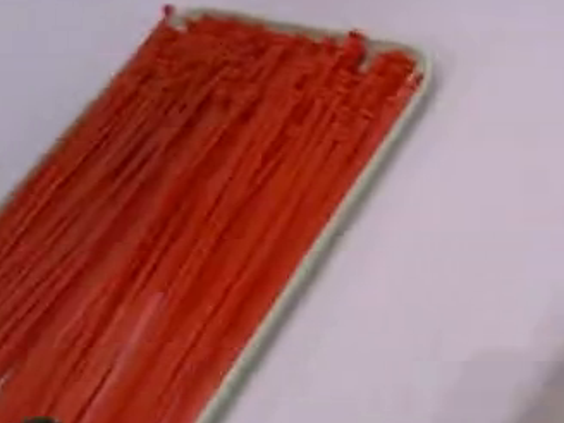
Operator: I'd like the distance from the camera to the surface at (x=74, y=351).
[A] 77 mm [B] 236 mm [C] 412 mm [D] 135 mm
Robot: [C] 412 mm
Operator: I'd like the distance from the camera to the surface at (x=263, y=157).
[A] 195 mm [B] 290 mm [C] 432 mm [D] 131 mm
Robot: [C] 432 mm
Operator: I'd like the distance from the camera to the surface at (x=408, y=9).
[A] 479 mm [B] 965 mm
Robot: [A] 479 mm
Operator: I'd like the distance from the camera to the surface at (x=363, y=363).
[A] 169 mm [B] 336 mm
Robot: [B] 336 mm
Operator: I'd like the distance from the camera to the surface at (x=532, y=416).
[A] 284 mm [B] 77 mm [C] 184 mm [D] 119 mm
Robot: [A] 284 mm
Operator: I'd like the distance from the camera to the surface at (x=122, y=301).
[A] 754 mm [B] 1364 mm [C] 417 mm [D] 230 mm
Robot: [C] 417 mm
